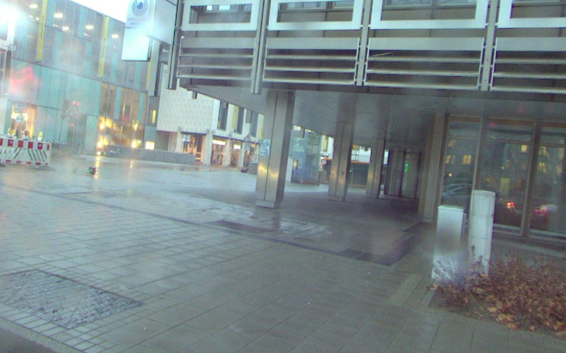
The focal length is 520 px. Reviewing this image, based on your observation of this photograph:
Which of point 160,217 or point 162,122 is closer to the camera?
point 160,217

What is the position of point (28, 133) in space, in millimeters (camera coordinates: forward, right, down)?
(18652, -9639, -1565)

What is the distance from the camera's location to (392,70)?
39.0 feet

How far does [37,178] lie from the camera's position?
19072 millimetres

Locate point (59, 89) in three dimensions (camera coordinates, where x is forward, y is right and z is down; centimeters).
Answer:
(1901, -860, -324)

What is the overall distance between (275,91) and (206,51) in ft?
7.45

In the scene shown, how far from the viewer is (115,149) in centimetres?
5898

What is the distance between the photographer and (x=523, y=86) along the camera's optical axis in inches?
436

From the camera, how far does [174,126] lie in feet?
252

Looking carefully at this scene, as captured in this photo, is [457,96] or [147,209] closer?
[147,209]

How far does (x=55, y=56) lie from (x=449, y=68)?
2251 inches

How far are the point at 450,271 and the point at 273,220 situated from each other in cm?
598

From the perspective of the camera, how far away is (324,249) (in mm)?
8982

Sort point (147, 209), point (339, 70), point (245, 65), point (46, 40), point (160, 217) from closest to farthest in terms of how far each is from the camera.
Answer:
1. point (160, 217)
2. point (147, 209)
3. point (339, 70)
4. point (245, 65)
5. point (46, 40)

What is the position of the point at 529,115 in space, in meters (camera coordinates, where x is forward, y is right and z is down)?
(14.73, 6.35, -1.54)

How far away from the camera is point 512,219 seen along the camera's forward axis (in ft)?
49.0

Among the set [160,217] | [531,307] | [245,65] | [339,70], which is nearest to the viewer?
[531,307]

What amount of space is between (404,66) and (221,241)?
6.77 m

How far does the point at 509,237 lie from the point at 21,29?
55481 mm

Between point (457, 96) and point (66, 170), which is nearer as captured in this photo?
point (457, 96)

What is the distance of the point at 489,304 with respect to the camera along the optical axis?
6777 millimetres

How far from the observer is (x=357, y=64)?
1208 cm

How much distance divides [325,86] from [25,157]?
12.1m
